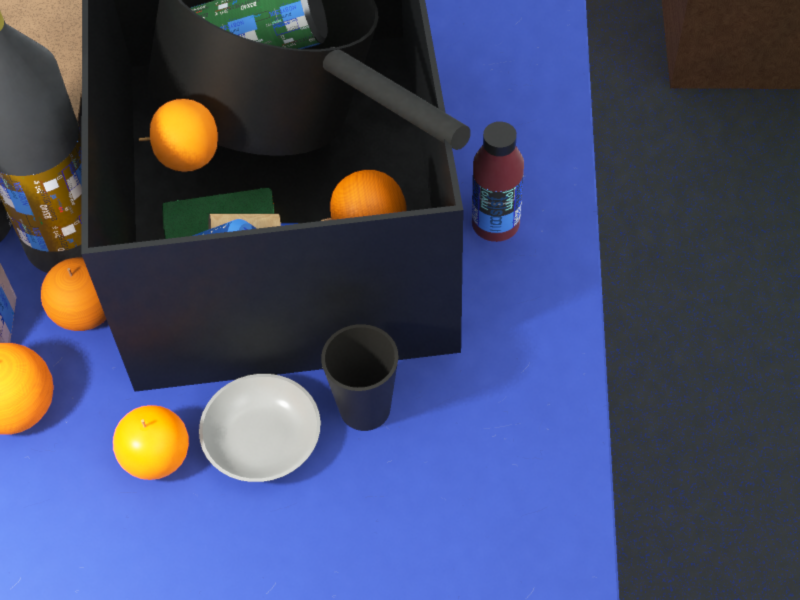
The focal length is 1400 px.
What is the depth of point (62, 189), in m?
1.247
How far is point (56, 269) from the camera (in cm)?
127.9
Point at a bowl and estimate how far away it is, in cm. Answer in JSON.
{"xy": [259, 427], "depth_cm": 124.6}
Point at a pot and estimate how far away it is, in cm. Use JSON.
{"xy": [281, 81], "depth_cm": 123.4}
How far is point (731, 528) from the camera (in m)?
2.134
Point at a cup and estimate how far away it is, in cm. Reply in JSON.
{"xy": [361, 367], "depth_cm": 124.3}
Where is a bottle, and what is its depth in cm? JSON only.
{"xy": [497, 184], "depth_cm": 127.7}
